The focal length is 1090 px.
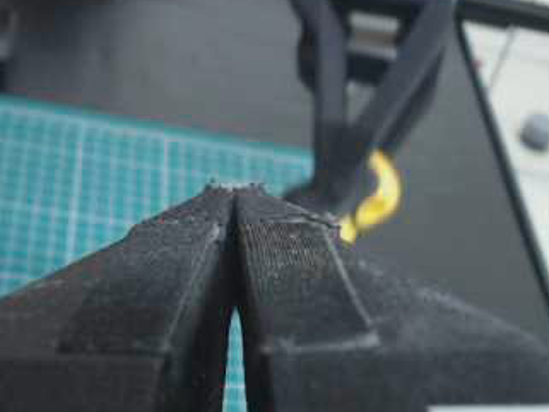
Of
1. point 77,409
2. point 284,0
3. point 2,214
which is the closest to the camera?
point 77,409

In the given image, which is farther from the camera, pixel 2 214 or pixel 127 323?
pixel 2 214

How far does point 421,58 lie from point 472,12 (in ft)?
1.614

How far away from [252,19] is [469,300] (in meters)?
0.255

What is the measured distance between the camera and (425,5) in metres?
0.380

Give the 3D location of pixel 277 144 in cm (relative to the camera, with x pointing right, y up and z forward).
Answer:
(0.2, 3.7, 65.7)

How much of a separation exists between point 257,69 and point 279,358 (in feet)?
2.088

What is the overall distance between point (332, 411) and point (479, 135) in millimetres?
674

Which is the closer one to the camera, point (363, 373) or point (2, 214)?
point (363, 373)

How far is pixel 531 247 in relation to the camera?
663mm

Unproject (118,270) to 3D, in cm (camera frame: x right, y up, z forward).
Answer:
(-1.5, -0.6, 10.7)

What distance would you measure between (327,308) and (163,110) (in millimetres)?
565

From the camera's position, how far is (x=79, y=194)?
576 millimetres

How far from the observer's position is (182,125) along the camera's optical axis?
64.2cm

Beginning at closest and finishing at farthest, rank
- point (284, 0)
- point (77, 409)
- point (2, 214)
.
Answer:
1. point (77, 409)
2. point (2, 214)
3. point (284, 0)

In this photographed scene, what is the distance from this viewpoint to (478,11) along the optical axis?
0.840m

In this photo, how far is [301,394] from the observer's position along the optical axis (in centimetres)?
7.2

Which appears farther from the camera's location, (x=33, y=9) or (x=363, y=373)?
(x=33, y=9)

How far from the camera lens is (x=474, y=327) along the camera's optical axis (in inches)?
3.26

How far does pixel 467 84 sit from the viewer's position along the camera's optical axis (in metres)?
0.769

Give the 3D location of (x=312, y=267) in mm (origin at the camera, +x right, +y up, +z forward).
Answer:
(4, -6, 108)

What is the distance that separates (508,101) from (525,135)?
0.115 meters

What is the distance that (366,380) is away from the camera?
0.241 feet
